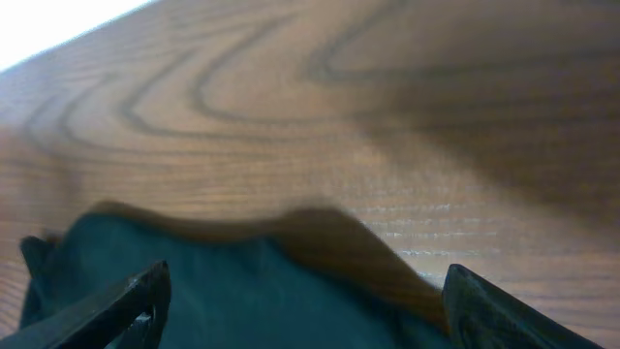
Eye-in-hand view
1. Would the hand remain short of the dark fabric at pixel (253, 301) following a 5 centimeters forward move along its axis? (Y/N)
Y
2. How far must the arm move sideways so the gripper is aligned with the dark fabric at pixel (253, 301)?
3.3 centimeters left
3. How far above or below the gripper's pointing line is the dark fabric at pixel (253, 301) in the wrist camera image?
8.0 centimeters down
